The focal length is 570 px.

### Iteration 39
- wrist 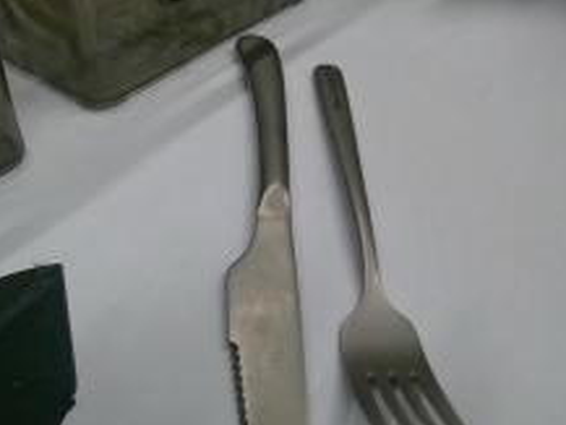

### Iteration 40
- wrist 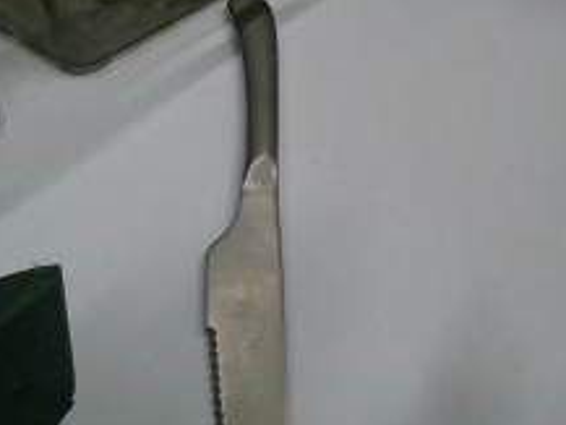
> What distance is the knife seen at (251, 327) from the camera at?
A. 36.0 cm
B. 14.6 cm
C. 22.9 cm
B.
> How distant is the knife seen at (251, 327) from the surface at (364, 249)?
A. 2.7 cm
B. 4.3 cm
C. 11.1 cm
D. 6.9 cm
B.
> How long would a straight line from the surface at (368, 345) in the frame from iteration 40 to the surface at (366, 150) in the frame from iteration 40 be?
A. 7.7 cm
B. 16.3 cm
A.
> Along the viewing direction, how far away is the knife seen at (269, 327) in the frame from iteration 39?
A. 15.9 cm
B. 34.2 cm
A.
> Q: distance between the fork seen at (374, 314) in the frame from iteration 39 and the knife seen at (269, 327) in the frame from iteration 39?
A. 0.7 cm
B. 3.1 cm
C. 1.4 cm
B.
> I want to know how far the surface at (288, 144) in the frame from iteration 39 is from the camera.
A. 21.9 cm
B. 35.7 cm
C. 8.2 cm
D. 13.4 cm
A.
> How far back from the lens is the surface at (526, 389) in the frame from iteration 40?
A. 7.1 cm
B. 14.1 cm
B.
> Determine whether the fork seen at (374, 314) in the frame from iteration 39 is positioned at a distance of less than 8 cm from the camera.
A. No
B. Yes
A.
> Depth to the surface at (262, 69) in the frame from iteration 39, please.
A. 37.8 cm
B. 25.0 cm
B.
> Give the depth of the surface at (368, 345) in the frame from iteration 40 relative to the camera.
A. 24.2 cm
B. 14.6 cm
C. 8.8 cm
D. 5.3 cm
B.
